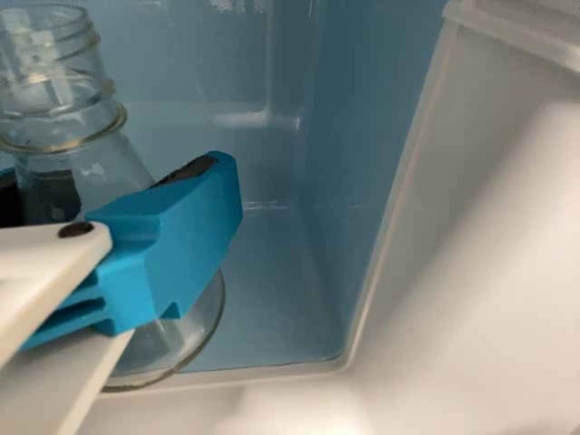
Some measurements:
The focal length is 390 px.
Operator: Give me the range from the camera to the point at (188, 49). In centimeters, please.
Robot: 21.6
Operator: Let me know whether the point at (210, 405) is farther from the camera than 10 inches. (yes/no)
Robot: No.
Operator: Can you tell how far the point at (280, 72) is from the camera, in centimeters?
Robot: 22.9
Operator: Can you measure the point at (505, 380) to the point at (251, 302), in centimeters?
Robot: 13.4
